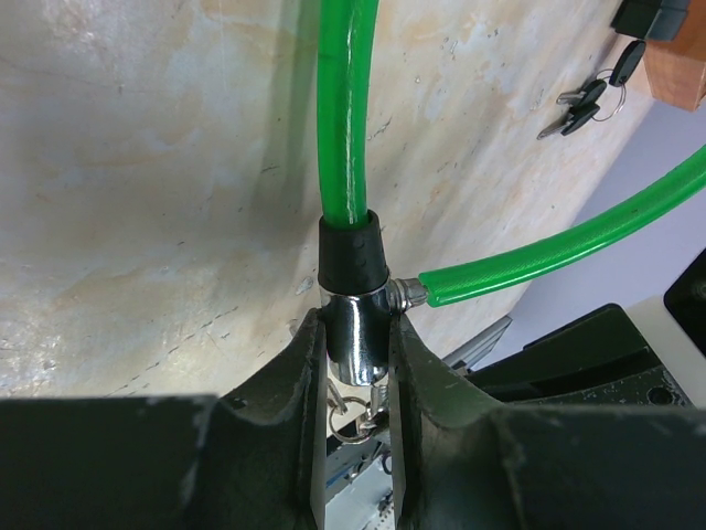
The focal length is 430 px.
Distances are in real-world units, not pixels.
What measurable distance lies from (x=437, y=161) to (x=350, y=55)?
104 mm

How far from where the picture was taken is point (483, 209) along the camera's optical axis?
282 mm

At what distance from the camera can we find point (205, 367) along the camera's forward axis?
0.151m

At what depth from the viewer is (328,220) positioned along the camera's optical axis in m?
0.116

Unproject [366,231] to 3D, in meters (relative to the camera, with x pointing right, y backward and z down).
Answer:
(0.002, -0.116, -0.009)

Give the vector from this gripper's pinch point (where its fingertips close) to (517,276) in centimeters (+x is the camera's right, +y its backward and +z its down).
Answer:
(5.5, -0.1, -1.5)

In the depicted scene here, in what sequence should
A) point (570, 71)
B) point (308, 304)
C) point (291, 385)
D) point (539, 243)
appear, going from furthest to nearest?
point (570, 71) → point (308, 304) → point (539, 243) → point (291, 385)

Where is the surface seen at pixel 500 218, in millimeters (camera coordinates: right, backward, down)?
(107, -327, -36)

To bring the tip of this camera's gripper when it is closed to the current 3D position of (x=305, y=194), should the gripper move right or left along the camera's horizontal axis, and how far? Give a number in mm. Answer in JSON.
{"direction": "left", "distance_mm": 18}

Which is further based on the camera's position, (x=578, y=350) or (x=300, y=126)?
(x=578, y=350)

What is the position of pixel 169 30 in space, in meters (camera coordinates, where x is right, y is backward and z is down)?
(-0.035, -0.078, -0.043)

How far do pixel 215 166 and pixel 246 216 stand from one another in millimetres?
21

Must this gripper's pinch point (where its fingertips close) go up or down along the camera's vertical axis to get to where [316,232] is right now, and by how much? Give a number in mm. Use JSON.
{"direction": "up", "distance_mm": 31}

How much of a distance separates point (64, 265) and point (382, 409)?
4.43 inches

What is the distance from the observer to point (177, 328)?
0.128m

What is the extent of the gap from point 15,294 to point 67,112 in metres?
0.039

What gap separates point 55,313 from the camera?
9.5 centimetres

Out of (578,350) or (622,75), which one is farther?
(622,75)

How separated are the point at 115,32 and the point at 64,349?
0.073m

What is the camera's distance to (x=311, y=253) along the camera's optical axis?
159 mm

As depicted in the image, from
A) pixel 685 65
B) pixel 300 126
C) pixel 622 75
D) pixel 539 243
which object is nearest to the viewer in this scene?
pixel 300 126

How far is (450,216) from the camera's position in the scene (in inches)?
9.62

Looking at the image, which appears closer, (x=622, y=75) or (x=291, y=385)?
(x=291, y=385)

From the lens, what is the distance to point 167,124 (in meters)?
0.089

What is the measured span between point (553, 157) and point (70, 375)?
34.2 centimetres

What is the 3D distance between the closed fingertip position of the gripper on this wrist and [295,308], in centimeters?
3.6

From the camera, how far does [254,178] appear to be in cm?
11.6
